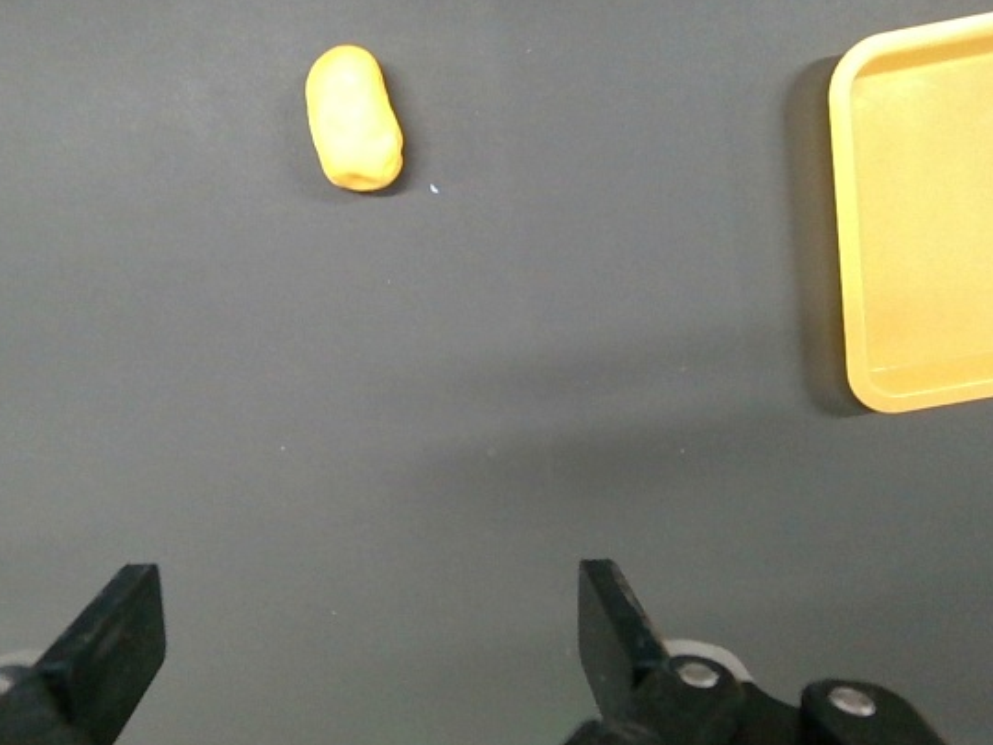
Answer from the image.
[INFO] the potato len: 0.095 m
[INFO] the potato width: 0.054 m
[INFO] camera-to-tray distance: 0.492 m
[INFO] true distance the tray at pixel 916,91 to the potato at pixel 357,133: 0.390 m
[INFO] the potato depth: 0.458 m
